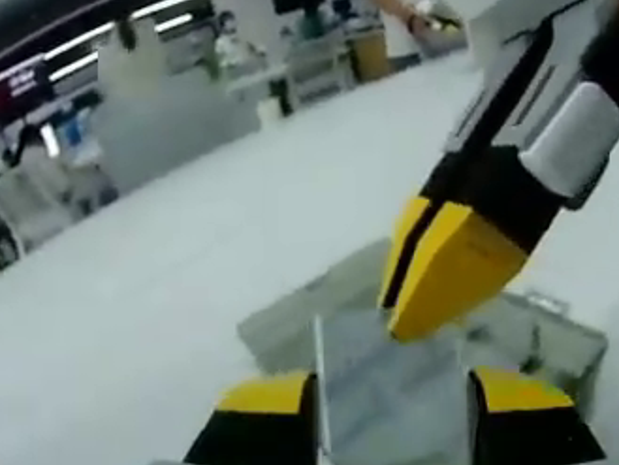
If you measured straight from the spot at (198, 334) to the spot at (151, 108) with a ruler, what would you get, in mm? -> 970 millimeters
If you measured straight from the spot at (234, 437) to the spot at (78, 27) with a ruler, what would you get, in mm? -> 5555 millimeters
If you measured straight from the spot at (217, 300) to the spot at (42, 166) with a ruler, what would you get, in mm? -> 1996 millimeters
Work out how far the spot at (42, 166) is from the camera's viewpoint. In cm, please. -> 183.5 centimeters
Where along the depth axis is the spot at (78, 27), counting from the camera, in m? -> 3.983 meters
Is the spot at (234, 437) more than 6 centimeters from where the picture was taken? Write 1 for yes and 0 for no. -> 1
